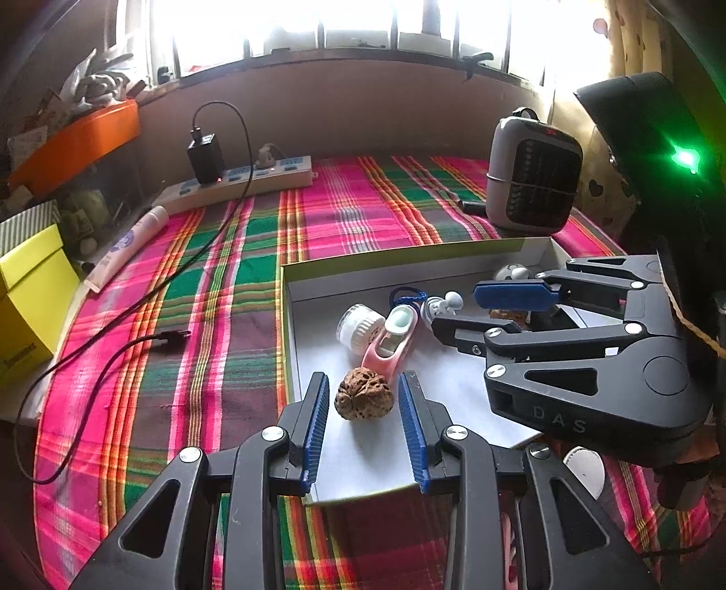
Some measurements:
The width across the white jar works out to two centimetres.
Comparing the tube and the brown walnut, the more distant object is the tube.
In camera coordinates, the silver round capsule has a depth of eighteen centimetres.
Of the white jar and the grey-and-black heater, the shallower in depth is the white jar.
